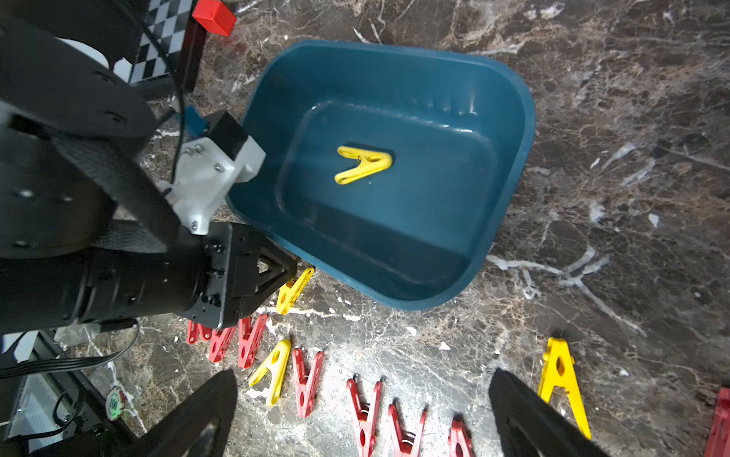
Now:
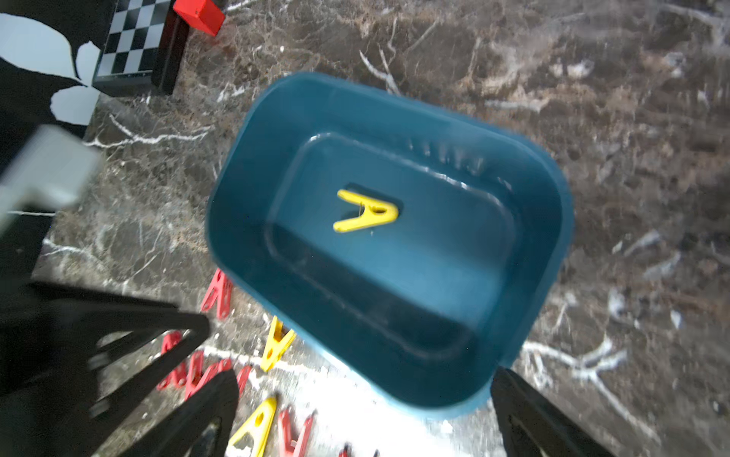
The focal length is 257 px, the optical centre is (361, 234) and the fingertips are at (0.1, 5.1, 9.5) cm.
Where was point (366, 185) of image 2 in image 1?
[362, 141]
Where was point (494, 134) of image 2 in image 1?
[466, 62]
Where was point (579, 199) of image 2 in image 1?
[557, 126]
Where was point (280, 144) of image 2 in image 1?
[285, 116]
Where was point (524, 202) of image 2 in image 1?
[501, 128]
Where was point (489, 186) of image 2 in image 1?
[472, 124]
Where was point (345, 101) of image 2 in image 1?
[339, 61]
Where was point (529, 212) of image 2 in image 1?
[506, 136]
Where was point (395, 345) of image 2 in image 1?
[393, 275]
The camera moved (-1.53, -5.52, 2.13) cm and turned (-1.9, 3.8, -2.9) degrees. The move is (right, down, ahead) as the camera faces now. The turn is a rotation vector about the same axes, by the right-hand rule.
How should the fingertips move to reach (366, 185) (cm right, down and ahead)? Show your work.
Same point in image 1: (362, 141)
Lens distortion: small, but non-square pixels can throw off triangulation
Depth ≈ 24.2 cm
Right of the camera ≈ 0.5 cm
Down from the camera ≈ -4.3 cm
Offset = (right, down, depth) − fingertips = (0.5, -4.3, 24.2) − (0.1, 5.1, 9.5) = (0.4, -9.4, 14.7) cm
Would the fingertips close on that exact spot? no
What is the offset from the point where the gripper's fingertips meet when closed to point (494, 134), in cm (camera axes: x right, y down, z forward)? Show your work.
Same point in image 1: (466, 62)
Lens distortion: small, but non-square pixels can throw off triangulation
Depth ≈ 15.0 cm
Right of the camera ≈ 7.8 cm
Down from the camera ≈ -5.5 cm
Offset = (right, down, depth) − fingertips = (7.8, -5.5, 15.0) − (0.1, 5.1, 9.5) = (7.7, -10.6, 5.5) cm
Would the fingertips close on that exact spot? no
